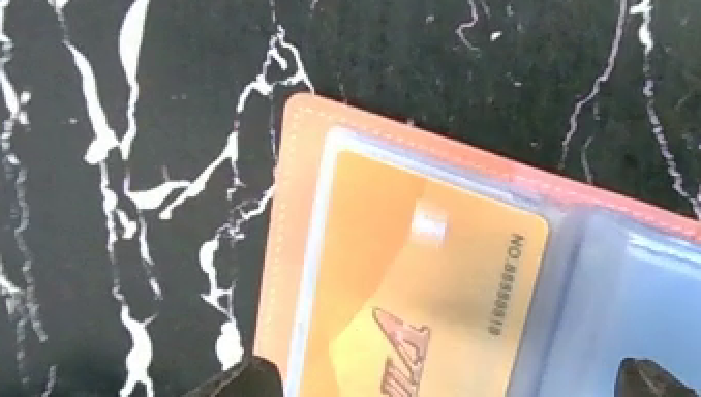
<question>Measure how far the surface at (515, 257) and the yellow-orange credit card seen at (420, 331) are from each other.</question>
<answer>32 mm.</answer>
<question>Measure how far the surface at (7, 321) and the surface at (499, 170) are from each other.</question>
<answer>180 mm.</answer>
<question>Measure how far the surface at (424, 377) and the surface at (209, 340) are from each other.</question>
<answer>71 mm.</answer>
<question>Measure how far the surface at (185, 234) and the surface at (259, 63) are from each other.</question>
<answer>55 mm.</answer>
<question>What's the distance from my viewpoint to the surface at (424, 377)?</question>
<answer>216 mm.</answer>
<question>Which is at a greater distance from the camera, the surface at (209, 340) or the yellow-orange credit card seen at (420, 331)?</question>
<answer>The surface at (209, 340).</answer>
